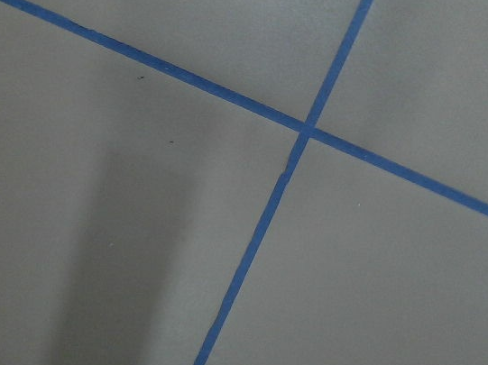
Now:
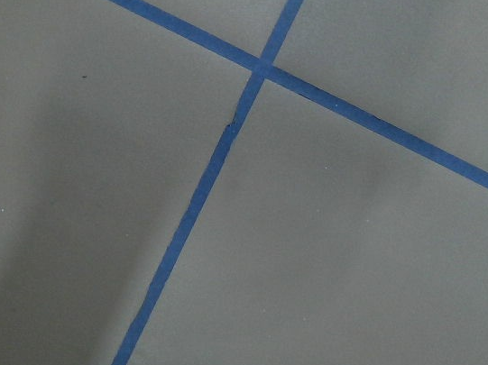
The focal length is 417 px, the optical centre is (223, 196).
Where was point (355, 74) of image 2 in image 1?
[379, 131]
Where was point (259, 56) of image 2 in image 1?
[304, 121]
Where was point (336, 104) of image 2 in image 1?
[365, 155]
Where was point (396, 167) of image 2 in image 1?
[414, 202]
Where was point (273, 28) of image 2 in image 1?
[314, 99]
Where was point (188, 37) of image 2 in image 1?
[249, 109]
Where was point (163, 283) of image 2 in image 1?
[234, 297]
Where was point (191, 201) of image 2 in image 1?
[254, 233]
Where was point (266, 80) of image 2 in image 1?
[310, 138]
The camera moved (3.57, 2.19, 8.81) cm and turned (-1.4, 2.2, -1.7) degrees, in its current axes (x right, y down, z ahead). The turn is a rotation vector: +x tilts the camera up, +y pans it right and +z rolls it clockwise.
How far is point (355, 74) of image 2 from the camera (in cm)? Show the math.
Match in image 1: (379, 131)
Lens distortion: small
Without the rotation = (379, 131) rotated by (1.4, -2.2, 1.7) degrees = (364, 126)
Shift in y = 126 - 74 = 52 px
Pixels from centre = 126 - 196 = -70 px
Depth = (focal length · move down - pixels from centre · move ahead) / shift = (417 · 2.19 - (-70) · 8.81) / 52 = (913.23 - (-616.7)) / 52 = 1529.93 / 52 = 29.4 cm
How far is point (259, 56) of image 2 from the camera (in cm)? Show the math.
Match in image 1: (304, 121)
Lens distortion: small
Without the rotation = (304, 121) rotated by (1.4, -2.2, 1.7) degrees = (290, 113)
Shift in y = 113 - 56 = 57 px
Pixels from centre = 113 - 196 = -83 px
Depth = (focal length · move down - pixels from centre · move ahead) / shift = (417 · 2.19 - (-83) · 8.81) / 57 = (913.23 - (-731.23)) / 57 = 1644.46 / 57 = 28.9 cm
